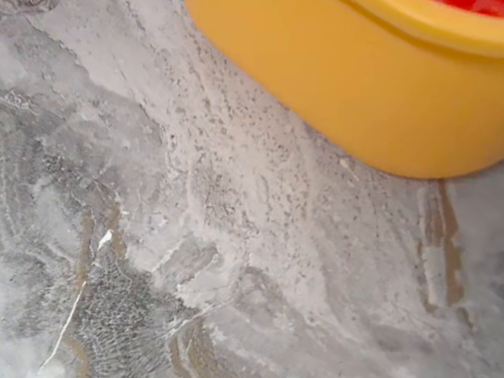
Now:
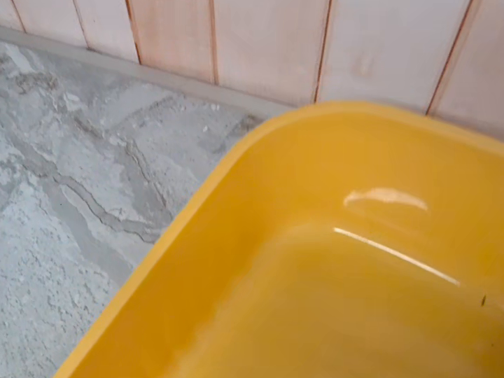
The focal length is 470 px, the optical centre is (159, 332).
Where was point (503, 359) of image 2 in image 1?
out of view
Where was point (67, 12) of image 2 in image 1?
out of view
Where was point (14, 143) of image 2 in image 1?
out of view
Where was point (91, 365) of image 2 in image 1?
out of view
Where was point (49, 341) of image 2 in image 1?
out of view
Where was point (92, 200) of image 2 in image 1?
out of view
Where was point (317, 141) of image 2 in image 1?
out of view
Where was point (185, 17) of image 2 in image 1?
out of view
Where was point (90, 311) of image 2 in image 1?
out of view
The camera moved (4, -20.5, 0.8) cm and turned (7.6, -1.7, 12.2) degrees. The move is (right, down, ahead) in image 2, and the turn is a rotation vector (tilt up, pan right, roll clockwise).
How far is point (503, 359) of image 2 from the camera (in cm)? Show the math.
Same point in image 1: out of view, so can't triangulate
Depth ≈ 19.7 cm
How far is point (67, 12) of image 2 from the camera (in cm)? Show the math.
Same point in image 1: out of view, so can't triangulate
Depth ≈ 34.0 cm
